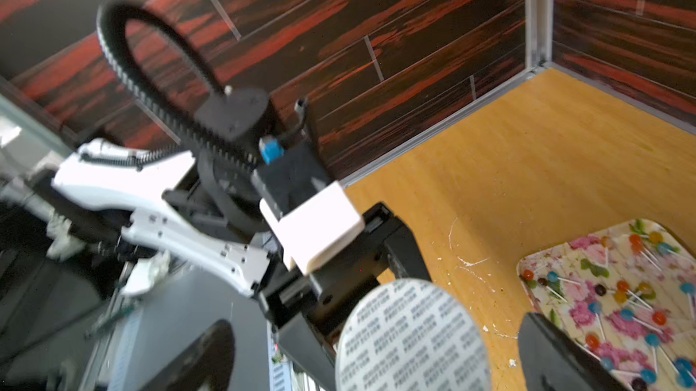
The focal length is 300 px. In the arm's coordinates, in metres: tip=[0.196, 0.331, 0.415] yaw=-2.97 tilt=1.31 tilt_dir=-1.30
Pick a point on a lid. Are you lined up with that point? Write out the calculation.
Lid: pixel (415, 360)
Where the gripper would land if lowered vertically: (387, 348)
Error right in the image ≈ 0.009 m
Error up in the image ≈ -0.003 m
Image right, in the arm's axes = (cos(yaw), sin(yaw)) = (cos(-2.97), sin(-2.97)) = (-0.985, -0.171)
Image up, in the arm's axes = (-sin(yaw), cos(yaw)) = (0.171, -0.985)
Move = error right * image right + error up * image up = 0.009 * (-0.985, -0.171) + (-0.003) * (0.171, -0.985) = (-0.009, 0.001) m
Target = tip + move = (0.196, 0.331) + (-0.009, 0.001) = (0.187, 0.332) m
Length of the move = sqrt((-0.009)^2 + 0.001^2) = 0.009 m
Lined up (within 0.02 m)? 0.009 < 0.02, so yes
